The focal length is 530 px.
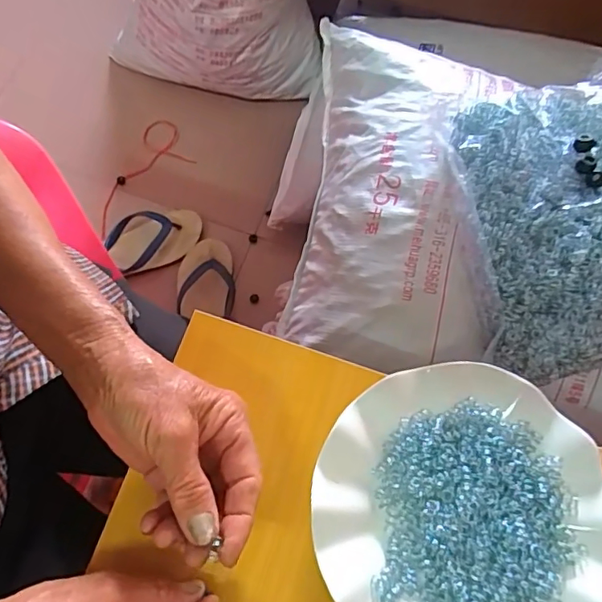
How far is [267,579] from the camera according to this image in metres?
0.324

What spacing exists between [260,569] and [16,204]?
28.5 cm

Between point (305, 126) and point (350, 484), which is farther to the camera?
point (305, 126)

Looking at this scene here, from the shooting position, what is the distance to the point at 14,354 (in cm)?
38.3

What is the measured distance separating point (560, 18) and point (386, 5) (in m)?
0.309

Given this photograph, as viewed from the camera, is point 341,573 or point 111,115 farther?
point 111,115

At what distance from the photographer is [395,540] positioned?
0.332 meters

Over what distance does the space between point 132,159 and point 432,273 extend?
0.713 metres

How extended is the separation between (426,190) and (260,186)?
1.684 ft

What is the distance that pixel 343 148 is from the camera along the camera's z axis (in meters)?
0.577

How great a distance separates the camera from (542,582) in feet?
1.064

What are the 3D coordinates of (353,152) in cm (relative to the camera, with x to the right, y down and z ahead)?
(5.2, -15.5, 55.8)

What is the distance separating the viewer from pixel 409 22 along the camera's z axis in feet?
3.084

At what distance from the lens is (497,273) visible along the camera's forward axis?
0.462 m

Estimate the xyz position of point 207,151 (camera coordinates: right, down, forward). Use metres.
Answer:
(-0.184, -0.288, 1.011)

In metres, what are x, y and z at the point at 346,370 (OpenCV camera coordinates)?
(0.031, 0.050, 0.379)

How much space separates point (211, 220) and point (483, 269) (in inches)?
23.70

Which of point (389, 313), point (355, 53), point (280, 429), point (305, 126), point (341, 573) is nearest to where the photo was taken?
point (341, 573)

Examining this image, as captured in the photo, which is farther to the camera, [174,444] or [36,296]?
[36,296]

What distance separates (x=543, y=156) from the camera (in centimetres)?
48.1

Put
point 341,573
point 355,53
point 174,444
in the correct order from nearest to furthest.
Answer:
point 174,444 → point 341,573 → point 355,53

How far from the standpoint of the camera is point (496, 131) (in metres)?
0.496

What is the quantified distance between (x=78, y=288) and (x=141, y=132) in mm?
754
